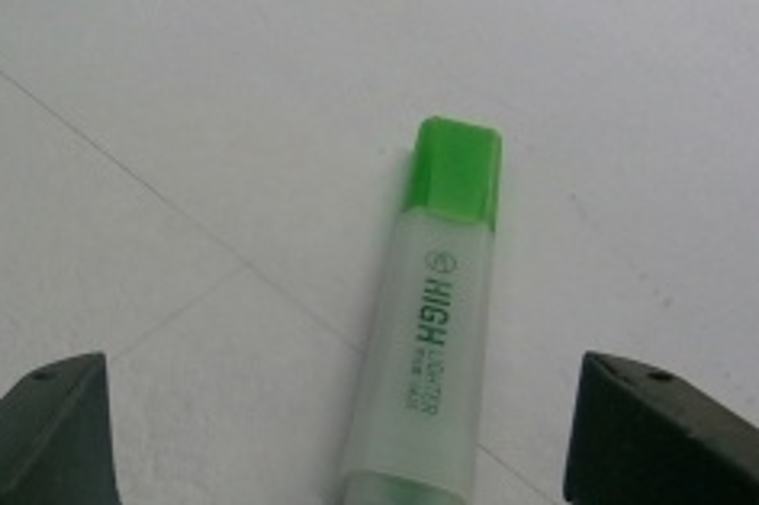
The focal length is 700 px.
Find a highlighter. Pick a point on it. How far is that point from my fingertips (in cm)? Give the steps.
Where the fingertips would meet: at (333, 400), depth ~ 11.2 cm
Highlighter: at (426, 342), depth ~ 14.8 cm
Ahead = object depth - fingertip depth = 14.8 - 11.2 = 3.6 cm
Right of the fingertips ~ 2.2 cm
Down from the fingertips ~ -1.0 cm
Total distance = sqrt(ahead**2 + right**2 + down**2) = sqrt(3.6**2 + 2.2**2 + (-1.0)**2) = 4.3 cm
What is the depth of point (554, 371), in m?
0.165
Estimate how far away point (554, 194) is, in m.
0.200
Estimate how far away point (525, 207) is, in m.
0.196
